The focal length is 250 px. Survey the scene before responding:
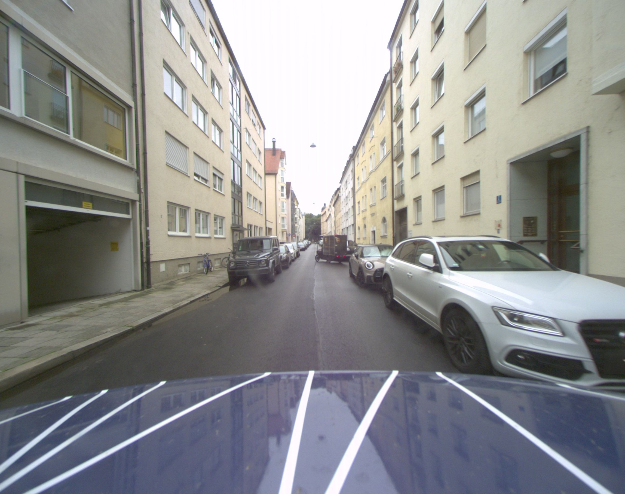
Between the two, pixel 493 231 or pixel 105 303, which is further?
pixel 493 231

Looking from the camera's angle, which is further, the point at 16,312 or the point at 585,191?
the point at 585,191

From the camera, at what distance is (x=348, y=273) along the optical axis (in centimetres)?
1275

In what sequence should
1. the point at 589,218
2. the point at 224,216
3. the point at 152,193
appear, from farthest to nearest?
the point at 224,216 → the point at 152,193 → the point at 589,218

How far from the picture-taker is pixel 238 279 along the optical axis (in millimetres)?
9524

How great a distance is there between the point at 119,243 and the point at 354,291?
7.67 metres

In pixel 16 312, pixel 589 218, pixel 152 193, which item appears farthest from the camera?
pixel 152 193

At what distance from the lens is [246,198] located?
68.0 ft

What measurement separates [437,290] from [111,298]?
932 cm

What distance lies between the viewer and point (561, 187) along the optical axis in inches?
267

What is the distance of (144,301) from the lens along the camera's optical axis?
7.39 m

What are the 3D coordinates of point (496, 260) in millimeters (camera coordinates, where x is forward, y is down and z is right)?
(4377, 246, 3239)

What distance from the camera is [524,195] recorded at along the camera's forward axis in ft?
23.7

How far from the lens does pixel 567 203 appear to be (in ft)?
23.1

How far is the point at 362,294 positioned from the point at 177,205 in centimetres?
835

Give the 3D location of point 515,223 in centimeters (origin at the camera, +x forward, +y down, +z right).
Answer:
(726, -67, 594)

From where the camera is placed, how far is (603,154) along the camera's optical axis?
4983 millimetres

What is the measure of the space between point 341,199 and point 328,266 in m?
41.9

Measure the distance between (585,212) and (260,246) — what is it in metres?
11.3

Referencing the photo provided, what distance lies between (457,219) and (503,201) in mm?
2489

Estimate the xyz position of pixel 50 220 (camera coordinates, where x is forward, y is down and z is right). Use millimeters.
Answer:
(6122, -651, -6481)

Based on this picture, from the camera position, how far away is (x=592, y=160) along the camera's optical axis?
518 cm

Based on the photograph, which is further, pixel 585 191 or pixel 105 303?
pixel 105 303
